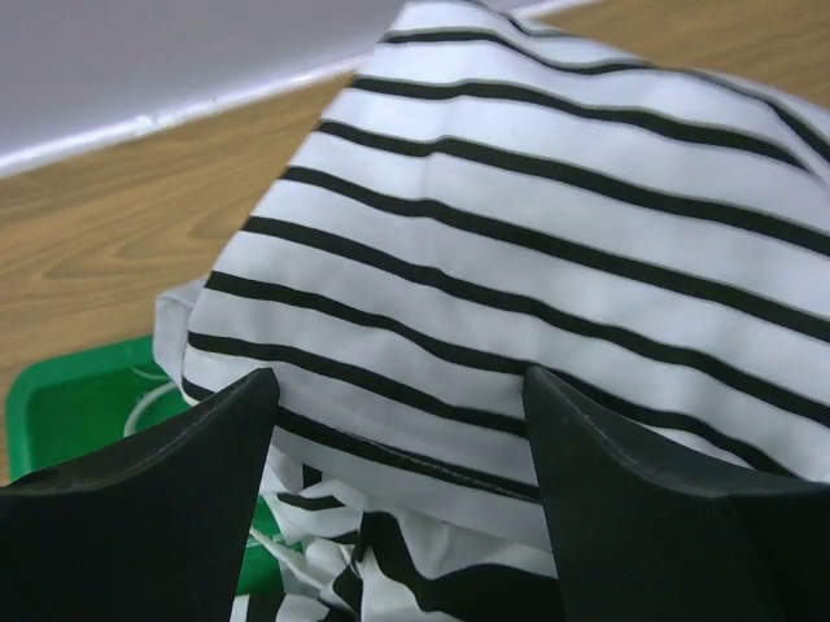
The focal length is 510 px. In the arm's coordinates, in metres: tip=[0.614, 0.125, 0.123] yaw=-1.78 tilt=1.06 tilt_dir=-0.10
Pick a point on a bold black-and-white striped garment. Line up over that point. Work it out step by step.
Bold black-and-white striped garment: pixel (516, 195)
Going straight down, the gripper lands at: (397, 381)
Offset right in the picture: about 0.036 m
Offset up in the picture: about 0.047 m
Picture right, in the arm's axes = (cos(yaw), sin(yaw)) = (cos(-1.78), sin(-1.78)) = (-0.208, -0.978)
Picture up, in the arm's axes = (-sin(yaw), cos(yaw)) = (0.978, -0.208)
Move = offset right * picture right + offset up * picture up = 0.036 * (-0.208, -0.978) + 0.047 * (0.978, -0.208) = (0.038, -0.045) m
New position = tip + move = (0.614, 0.125) + (0.038, -0.045) = (0.652, 0.080) m
Distance to move = sqrt(0.038^2 + (-0.045)^2) = 0.059 m
Lined up already (within 0.02 m)? 0.059 >= 0.02, so no
